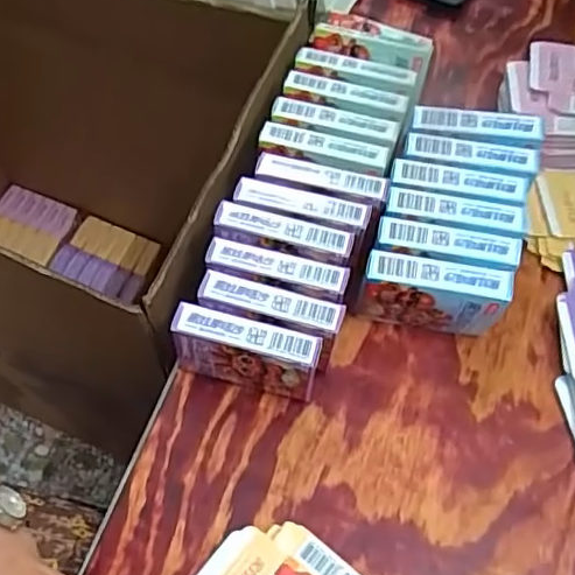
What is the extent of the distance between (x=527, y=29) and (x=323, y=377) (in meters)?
0.393

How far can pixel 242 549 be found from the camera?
402 mm

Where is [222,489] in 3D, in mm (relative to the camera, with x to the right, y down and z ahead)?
(-43, 133, 430)

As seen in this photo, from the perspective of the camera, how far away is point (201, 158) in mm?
957

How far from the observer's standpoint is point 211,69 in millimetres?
684

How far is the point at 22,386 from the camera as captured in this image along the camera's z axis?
857mm

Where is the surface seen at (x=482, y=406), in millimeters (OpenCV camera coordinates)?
(134, 83, 468)

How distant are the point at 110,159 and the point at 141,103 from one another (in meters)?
0.178

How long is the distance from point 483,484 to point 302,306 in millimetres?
167

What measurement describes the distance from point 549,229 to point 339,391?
20.7cm

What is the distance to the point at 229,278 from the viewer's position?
0.435 meters

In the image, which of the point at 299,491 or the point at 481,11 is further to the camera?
the point at 481,11

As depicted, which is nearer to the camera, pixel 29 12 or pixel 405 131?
pixel 405 131

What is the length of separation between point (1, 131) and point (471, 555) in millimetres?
949

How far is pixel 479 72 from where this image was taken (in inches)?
24.75

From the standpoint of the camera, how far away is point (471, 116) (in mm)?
505

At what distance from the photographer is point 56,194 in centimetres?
115.2

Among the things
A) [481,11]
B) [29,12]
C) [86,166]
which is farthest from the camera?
[86,166]

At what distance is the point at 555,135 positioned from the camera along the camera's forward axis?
1.852 feet

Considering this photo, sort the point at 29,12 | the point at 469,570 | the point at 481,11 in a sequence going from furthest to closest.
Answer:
1. the point at 29,12
2. the point at 481,11
3. the point at 469,570

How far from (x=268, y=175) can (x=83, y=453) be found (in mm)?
740

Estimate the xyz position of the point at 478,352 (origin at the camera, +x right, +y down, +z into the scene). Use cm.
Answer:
(13.6, 4.8, 49.1)

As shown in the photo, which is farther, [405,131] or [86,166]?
[86,166]
